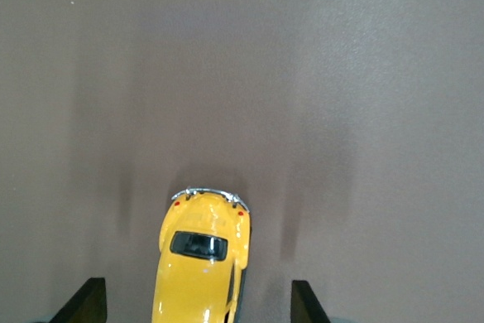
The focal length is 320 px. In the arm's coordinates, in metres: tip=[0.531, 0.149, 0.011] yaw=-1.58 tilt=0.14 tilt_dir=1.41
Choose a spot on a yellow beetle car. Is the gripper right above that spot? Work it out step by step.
Yellow beetle car: at (205, 232)
Spot straight below the gripper: (201, 287)
Offset right in the picture ≈ 0.005 m
Offset up in the picture ≈ 0.033 m
Picture right, in the arm's axes = (cos(yaw), sin(yaw)) = (cos(-1.58), sin(-1.58)) = (-0.009, -1.000)
Picture up, in the arm's axes = (-sin(yaw), cos(yaw)) = (1.000, -0.009)
Move = offset right · picture right + offset up · picture up = 0.005 · (-0.009, -1.000) + 0.033 · (1.000, -0.009) = (0.033, -0.005) m
Target = tip + move = (0.531, 0.149) + (0.033, -0.005) = (0.564, 0.144) m
Length of the move = √(0.033² + (-0.005)²) = 0.033 m
Lined up (within 0.02 m)? 0.033 ≥ 0.02, so no
